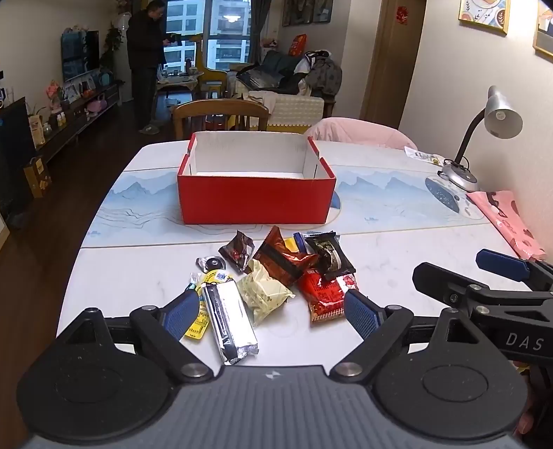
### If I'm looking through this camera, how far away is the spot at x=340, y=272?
It's 38.8 centimetres away.

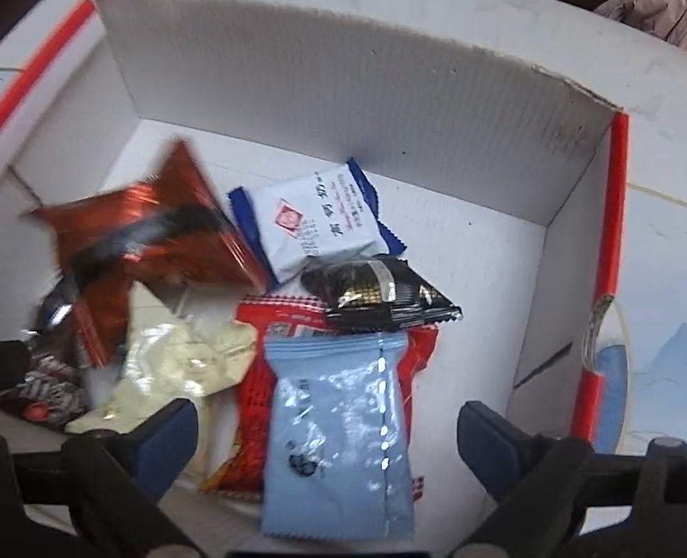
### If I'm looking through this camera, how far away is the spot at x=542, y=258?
It's 28.8 centimetres away.

